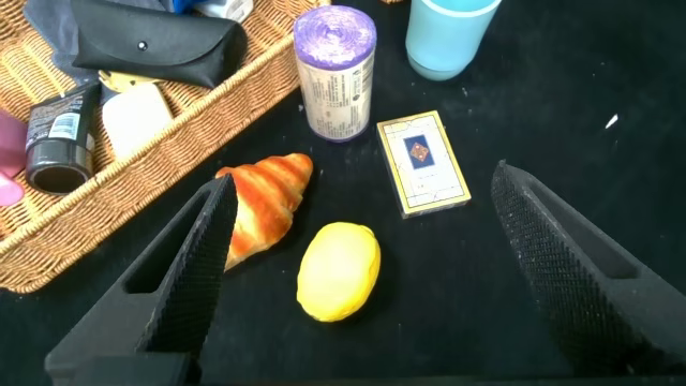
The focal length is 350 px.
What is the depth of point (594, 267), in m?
0.08
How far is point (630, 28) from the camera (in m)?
0.40
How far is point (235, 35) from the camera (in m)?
0.35
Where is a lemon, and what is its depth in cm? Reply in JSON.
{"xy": [338, 270], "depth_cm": 25.4}
